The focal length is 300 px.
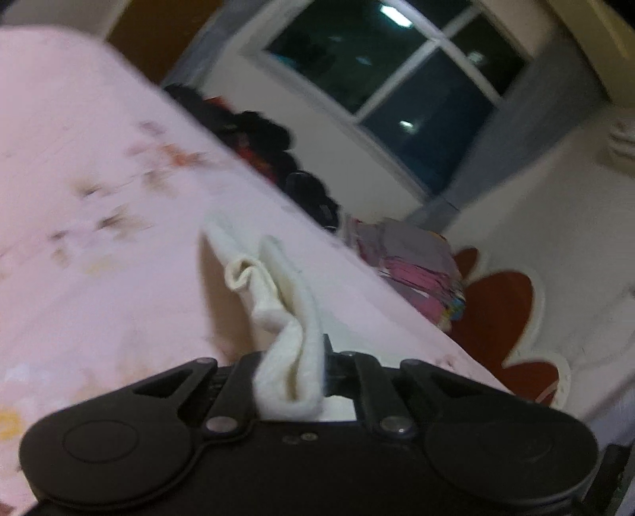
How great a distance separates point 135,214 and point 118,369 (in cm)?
15.0

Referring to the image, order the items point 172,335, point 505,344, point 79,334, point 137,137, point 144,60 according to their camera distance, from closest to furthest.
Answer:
1. point 79,334
2. point 172,335
3. point 137,137
4. point 505,344
5. point 144,60

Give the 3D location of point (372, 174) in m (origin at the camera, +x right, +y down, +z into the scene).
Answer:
(0.399, -0.633, 1.849)

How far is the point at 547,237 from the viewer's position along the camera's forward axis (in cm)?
136.6

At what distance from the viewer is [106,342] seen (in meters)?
0.146

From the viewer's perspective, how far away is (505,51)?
4.283 ft

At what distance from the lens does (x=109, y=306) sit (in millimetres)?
163

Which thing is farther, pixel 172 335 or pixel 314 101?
pixel 314 101

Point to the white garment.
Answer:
(278,301)

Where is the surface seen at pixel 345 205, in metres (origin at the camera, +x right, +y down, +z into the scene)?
(0.223, -0.435, 1.942)

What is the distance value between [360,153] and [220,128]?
1044 millimetres

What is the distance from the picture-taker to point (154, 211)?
9.98 inches

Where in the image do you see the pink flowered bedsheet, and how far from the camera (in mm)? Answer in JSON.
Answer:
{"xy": [99, 178], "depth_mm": 222}

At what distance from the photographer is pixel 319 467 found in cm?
4.8

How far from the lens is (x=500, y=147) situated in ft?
5.076

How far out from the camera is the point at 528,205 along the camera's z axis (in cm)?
166.4

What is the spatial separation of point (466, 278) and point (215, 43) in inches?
85.53

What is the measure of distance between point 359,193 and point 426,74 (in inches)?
37.96

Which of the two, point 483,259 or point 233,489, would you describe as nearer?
point 233,489
